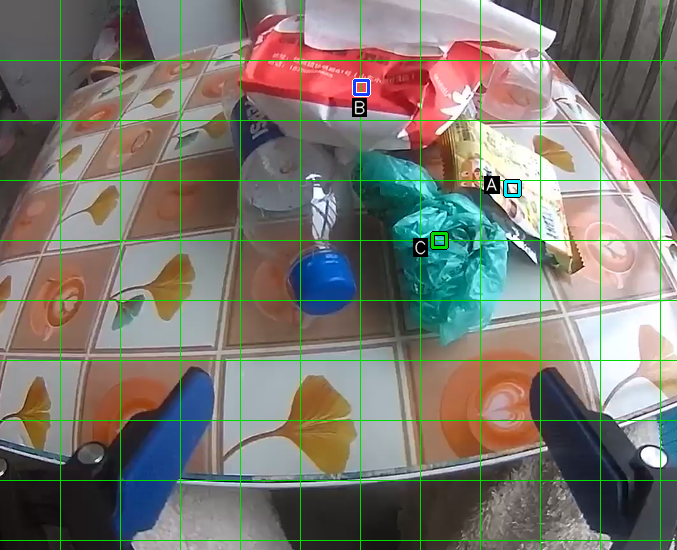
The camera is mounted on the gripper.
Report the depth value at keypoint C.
Its depth is about 7.1 inches.

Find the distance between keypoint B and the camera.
Close to 7.3 inches.

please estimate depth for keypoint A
I'd estimate 8.4 inches.

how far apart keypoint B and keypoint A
My estimate is 4.2 inches.

